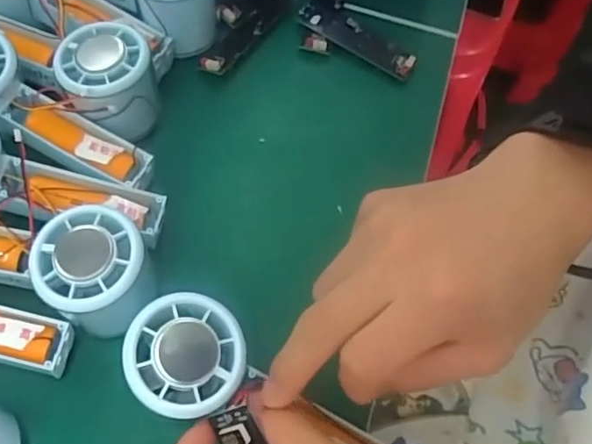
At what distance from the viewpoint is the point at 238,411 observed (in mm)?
273

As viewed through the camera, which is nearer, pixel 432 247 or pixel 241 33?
pixel 432 247

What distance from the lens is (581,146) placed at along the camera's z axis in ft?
0.957

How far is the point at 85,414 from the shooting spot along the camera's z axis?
0.316 m

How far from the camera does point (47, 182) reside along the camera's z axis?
0.334m

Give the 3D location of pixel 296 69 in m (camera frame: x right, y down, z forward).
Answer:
(-0.001, -0.109, 0.426)

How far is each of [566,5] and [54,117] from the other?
1.069 meters

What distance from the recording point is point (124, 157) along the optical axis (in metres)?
0.353

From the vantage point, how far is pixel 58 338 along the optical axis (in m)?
0.307

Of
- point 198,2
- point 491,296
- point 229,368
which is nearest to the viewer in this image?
point 491,296

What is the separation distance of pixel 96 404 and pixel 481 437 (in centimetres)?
24.2

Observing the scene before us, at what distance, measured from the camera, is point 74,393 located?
12.50 inches

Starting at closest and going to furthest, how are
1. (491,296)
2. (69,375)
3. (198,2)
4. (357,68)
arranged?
(491,296) < (69,375) < (198,2) < (357,68)

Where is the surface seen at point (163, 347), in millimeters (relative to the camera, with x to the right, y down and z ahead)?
(-63, 58, 275)

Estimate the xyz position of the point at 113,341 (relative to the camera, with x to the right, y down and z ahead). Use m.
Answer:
(-0.103, 0.067, 0.327)

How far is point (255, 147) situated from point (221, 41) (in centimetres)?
9.0

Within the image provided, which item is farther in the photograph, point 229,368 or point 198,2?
point 198,2

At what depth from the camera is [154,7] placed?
37.4 cm

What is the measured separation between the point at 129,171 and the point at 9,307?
0.336ft

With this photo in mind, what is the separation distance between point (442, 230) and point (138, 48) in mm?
209

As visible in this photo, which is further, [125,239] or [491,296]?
[125,239]

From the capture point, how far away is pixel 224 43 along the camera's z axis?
1.399 feet

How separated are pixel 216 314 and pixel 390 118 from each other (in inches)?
7.99
